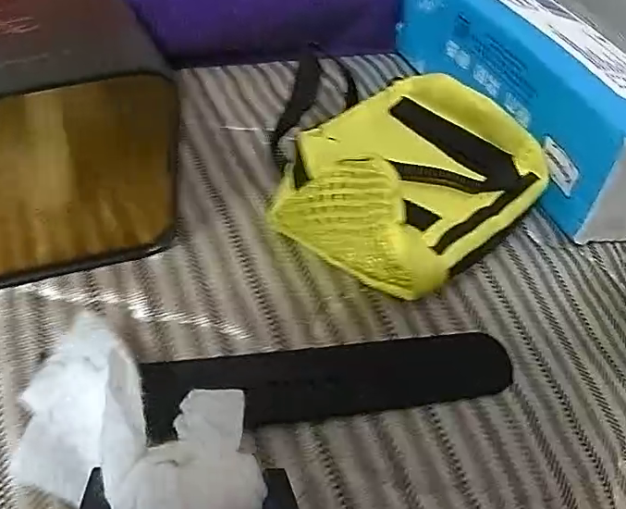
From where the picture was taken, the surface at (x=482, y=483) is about 13.7 cm away.
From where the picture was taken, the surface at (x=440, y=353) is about 16.2 cm away.
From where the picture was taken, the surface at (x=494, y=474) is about 14.0 cm away.
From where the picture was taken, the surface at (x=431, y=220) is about 17.7 cm away.
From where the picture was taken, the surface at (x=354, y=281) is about 17.6 cm away.
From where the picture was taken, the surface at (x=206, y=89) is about 24.3 cm away.
